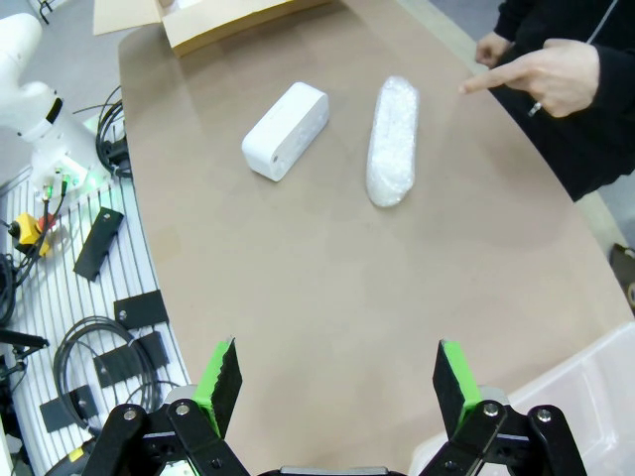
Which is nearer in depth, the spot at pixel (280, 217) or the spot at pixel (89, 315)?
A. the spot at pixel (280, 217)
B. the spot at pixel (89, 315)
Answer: A. the spot at pixel (280, 217)
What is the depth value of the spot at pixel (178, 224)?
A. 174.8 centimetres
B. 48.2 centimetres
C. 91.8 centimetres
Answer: B. 48.2 centimetres
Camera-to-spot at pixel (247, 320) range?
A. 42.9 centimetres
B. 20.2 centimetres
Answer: A. 42.9 centimetres
